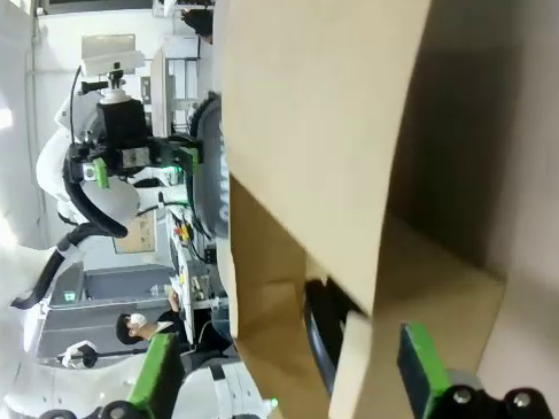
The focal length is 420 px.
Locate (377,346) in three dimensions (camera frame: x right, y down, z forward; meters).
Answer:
(0.042, 0.059, 0.169)

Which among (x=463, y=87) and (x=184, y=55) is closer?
(x=463, y=87)

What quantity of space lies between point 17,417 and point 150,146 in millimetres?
4150

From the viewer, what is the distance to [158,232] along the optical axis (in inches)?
129.06

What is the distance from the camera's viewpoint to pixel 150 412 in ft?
0.336

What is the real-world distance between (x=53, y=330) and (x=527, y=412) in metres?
5.509

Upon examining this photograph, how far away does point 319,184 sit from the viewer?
0.201 metres

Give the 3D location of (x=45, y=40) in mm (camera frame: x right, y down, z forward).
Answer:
(-3256, -2386, 4820)

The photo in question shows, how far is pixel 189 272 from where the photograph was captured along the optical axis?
224.6 centimetres

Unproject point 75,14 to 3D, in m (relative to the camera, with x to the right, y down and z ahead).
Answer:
(-2.825, -2.742, 4.846)

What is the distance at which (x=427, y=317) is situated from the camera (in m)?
0.177

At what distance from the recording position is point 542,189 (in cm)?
16.8

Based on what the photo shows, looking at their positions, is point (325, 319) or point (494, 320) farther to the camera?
point (325, 319)

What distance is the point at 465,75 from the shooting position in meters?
0.208

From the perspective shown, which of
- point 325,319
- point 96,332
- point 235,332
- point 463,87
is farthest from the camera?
point 96,332

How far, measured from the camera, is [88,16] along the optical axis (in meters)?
4.928

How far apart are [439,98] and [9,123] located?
5.106 metres

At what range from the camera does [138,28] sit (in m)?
5.211

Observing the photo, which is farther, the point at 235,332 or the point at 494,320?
the point at 235,332

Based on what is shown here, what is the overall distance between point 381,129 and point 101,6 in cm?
609.6

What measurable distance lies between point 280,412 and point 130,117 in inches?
14.39

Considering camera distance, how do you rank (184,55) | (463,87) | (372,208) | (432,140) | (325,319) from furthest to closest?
(184,55)
(325,319)
(432,140)
(463,87)
(372,208)

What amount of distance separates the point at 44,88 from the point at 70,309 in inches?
122.21
